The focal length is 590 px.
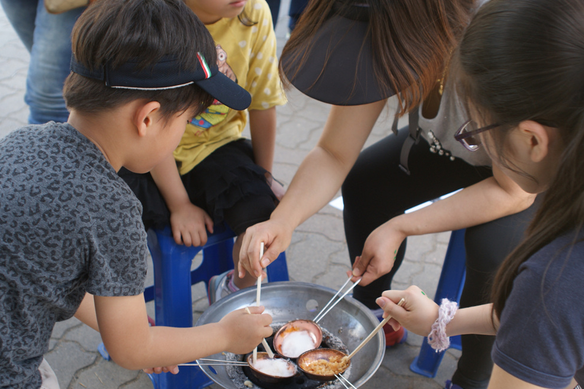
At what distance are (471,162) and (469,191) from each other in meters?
0.10

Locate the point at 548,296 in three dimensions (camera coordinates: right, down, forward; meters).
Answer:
(0.35, 0.14, 0.80)

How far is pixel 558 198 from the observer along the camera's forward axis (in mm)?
833

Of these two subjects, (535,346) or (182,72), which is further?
(182,72)

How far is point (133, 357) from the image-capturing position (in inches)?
40.8

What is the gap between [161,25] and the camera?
3.22 ft

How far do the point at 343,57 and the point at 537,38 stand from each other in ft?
1.72

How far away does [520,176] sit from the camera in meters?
0.95

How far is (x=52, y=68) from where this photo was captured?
6.92 ft

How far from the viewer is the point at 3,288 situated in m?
0.93

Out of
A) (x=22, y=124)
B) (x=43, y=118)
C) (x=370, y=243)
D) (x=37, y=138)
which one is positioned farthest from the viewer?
(x=22, y=124)

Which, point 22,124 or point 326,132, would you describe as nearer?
point 326,132

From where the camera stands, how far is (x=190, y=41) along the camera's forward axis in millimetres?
1010

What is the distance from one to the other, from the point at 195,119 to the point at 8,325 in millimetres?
841

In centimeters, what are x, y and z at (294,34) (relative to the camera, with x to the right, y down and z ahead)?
(1, -38, 141)

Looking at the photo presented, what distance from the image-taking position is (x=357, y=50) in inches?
50.4

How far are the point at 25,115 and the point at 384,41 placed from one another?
2.63 metres

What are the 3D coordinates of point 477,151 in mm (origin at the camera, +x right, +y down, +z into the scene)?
(473, -108, 1507)

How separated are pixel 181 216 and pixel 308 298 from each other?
0.39 metres

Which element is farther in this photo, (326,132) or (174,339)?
(326,132)

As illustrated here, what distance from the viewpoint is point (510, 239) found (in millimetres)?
1454

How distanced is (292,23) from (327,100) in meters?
2.83

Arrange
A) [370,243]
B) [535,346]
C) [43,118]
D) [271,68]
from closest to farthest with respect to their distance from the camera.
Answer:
[535,346] → [370,243] → [271,68] → [43,118]
